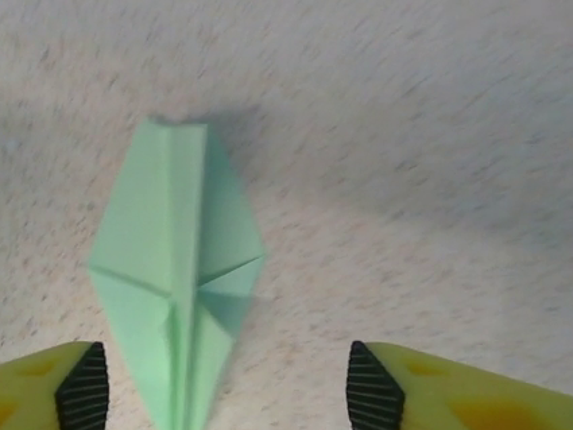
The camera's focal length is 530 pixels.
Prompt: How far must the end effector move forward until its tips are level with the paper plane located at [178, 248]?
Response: Close to 20.1 centimeters.

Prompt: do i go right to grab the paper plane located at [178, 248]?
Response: No

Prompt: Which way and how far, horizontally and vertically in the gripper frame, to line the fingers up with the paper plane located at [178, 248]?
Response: The gripper should go 2.8 centimeters left and 11.2 centimeters down.

